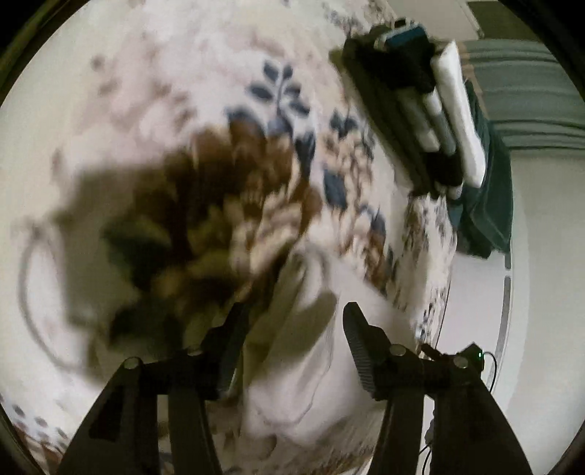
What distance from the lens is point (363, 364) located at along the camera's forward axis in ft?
0.256

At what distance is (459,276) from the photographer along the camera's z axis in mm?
836

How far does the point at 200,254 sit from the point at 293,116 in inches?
5.38

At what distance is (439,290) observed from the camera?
0.604m

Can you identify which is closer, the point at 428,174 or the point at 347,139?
the point at 347,139

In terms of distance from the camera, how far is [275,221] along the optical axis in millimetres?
161

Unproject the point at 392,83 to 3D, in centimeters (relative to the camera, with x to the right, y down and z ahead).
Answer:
(12.0, -19.7, 19.9)

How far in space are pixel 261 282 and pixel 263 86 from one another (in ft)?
0.508

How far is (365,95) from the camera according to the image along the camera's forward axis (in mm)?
236

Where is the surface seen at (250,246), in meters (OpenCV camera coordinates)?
(-0.029, 0.001, 0.147)

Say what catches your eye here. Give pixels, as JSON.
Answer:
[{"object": "dark green cloth", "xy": [490, 197]}, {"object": "small white garment", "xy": [293, 395]}]

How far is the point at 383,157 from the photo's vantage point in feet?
0.966

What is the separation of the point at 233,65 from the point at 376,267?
27.4 centimetres

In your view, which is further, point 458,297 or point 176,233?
point 458,297

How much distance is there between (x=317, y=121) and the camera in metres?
0.191

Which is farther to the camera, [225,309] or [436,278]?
[436,278]

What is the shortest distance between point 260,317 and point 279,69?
210mm

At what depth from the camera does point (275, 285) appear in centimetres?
15.9
